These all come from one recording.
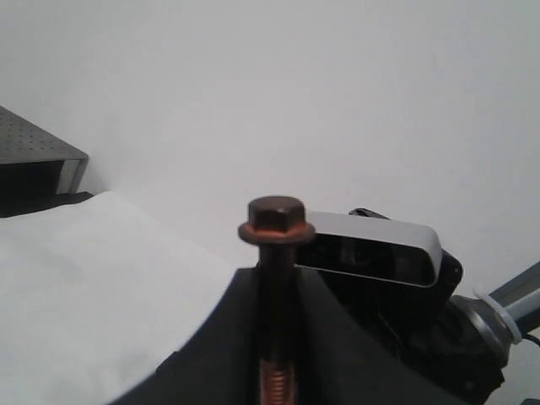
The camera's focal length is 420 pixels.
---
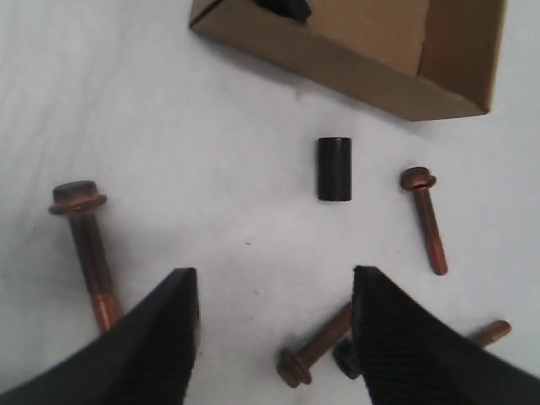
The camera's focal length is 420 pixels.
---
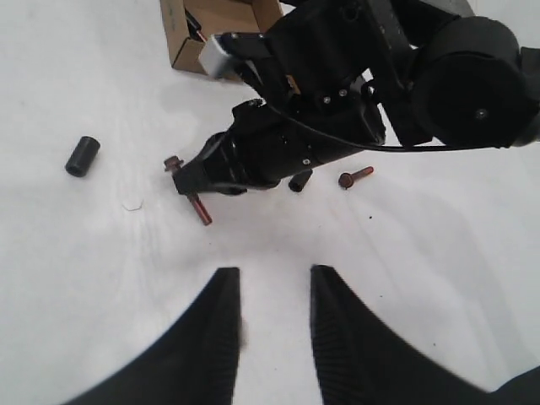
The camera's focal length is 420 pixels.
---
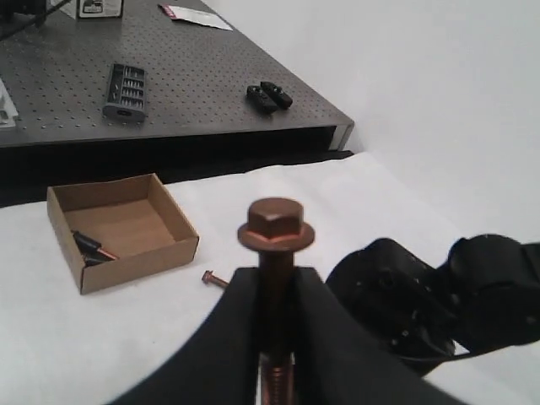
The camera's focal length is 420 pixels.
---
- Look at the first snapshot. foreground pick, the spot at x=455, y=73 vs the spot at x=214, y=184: The spot at x=455, y=73.
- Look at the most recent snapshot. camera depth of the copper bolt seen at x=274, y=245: 98 millimeters.
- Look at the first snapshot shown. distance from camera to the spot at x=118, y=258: 636 millimeters.
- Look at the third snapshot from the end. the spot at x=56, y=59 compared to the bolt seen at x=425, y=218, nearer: The spot at x=56, y=59.
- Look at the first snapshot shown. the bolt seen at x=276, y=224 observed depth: 97 millimeters.
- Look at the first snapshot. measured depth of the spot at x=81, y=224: 681 millimeters.
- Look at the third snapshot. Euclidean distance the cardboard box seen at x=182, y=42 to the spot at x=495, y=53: 329 millimeters.
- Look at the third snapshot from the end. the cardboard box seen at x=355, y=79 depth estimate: 210 millimeters.
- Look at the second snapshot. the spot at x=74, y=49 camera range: 172 millimeters.
